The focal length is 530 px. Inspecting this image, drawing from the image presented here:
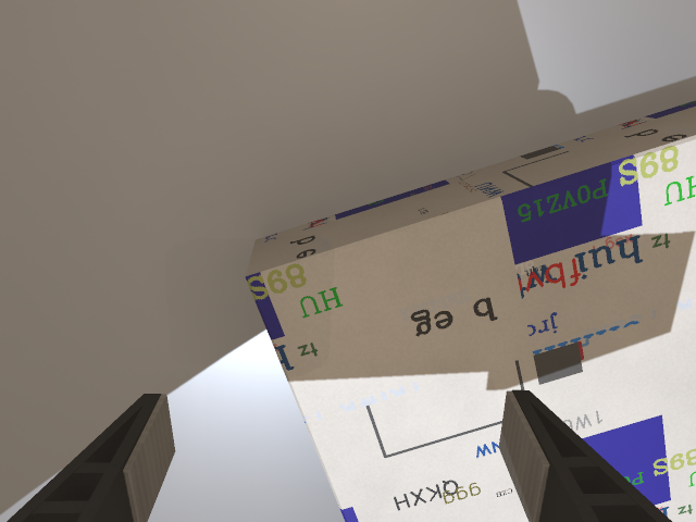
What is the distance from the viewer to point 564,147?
0.151 meters

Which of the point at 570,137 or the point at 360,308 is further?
the point at 570,137

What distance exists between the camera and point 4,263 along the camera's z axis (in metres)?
0.157

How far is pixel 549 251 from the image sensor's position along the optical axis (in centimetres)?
13.4

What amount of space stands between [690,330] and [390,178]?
93 millimetres

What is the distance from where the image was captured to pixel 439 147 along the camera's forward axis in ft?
0.508

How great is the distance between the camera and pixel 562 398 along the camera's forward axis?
0.494 ft

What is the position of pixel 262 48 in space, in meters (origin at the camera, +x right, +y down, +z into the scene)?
(-0.023, -0.057, 0.142)

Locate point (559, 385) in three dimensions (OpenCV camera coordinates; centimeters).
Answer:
(6.0, 3.5, 14.9)

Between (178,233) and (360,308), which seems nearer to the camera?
(360,308)

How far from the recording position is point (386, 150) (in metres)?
0.154

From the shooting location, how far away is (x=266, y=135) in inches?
5.91

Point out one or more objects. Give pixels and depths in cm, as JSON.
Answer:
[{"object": "box", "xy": [495, 314], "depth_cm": 14.0}]

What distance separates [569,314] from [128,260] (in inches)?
5.03

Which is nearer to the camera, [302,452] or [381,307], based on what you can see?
[381,307]

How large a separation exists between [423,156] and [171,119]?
0.238ft

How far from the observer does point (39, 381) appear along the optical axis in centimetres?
17.1

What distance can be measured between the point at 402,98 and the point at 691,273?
91 millimetres
